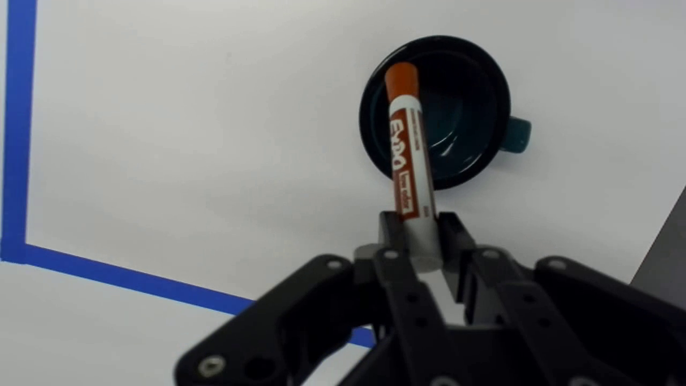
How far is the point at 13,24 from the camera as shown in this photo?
33.5 centimetres

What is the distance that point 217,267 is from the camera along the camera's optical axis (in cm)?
40.2

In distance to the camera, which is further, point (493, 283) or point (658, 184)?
point (658, 184)

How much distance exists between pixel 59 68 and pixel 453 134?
1.137 ft

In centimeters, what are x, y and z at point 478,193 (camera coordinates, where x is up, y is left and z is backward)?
(0.1, -12.6, -37.4)

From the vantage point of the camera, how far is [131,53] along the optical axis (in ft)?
1.115

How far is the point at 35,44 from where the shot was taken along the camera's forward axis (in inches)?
13.35

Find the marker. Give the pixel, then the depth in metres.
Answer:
[408, 156], 0.195 metres

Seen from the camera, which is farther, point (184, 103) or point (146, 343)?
point (146, 343)

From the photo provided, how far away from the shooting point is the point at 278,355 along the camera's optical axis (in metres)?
0.087

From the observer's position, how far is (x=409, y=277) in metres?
0.113

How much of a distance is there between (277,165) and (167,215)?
0.122 metres

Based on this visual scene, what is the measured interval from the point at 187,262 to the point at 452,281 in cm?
32.5

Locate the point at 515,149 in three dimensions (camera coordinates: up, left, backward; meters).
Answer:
(0.034, -0.128, -0.296)

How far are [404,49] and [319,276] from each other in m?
0.198

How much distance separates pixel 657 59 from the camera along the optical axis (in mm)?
334

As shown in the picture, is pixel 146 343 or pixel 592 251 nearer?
pixel 592 251

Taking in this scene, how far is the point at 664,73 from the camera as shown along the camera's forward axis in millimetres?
337
